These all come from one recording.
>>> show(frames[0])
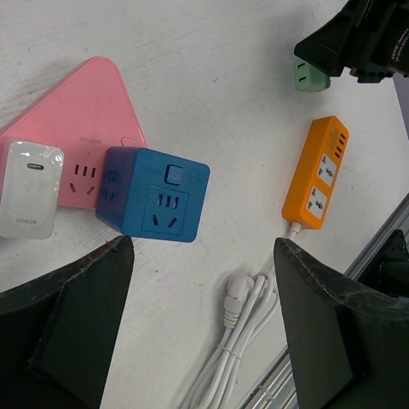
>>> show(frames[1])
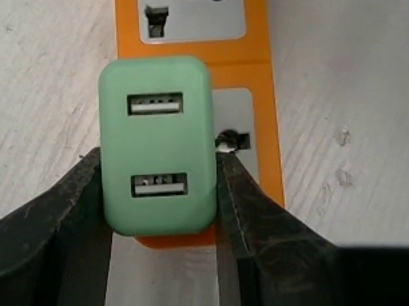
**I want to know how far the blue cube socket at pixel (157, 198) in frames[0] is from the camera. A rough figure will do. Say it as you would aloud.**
twenty-three centimetres

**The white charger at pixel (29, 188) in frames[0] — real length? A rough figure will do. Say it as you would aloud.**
five centimetres

